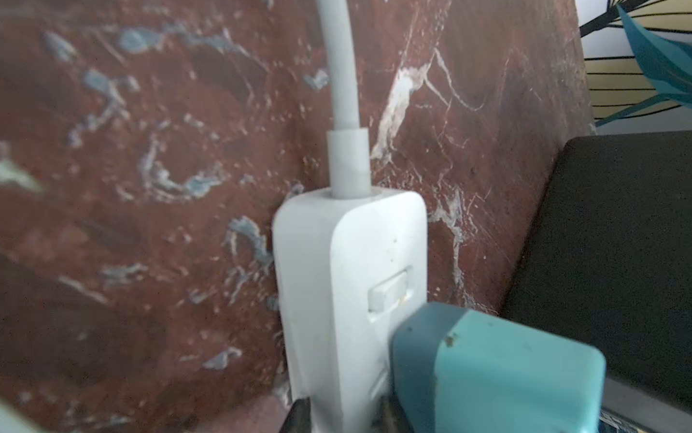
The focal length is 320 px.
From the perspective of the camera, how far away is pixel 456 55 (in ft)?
0.458

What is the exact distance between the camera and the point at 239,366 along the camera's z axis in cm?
9.2

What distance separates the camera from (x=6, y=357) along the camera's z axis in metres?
0.059

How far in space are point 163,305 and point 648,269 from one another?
220 mm

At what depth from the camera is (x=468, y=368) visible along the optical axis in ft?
0.264

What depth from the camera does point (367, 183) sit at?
88mm

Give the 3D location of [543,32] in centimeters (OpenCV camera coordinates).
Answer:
(11.5, -10.0, 19.4)

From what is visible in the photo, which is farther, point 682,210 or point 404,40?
point 682,210

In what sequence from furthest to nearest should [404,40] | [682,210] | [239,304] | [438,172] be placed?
[682,210], [438,172], [404,40], [239,304]

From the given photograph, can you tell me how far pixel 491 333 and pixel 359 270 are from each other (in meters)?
0.041

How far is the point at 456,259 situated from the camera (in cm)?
16.5

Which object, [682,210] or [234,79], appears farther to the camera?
[682,210]

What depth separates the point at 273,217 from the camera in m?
0.092

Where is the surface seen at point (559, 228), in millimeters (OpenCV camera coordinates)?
(136, 7, 208)

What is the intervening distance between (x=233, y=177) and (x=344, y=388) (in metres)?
0.059

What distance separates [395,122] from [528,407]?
90 mm

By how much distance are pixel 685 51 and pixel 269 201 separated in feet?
1.123

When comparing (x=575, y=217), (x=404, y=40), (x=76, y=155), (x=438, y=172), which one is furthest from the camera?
(x=575, y=217)

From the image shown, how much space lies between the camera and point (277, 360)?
100mm

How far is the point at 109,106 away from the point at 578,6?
0.324m

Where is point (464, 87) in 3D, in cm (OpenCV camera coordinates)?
(5.3, -5.4, 14.7)

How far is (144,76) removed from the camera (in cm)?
6.8
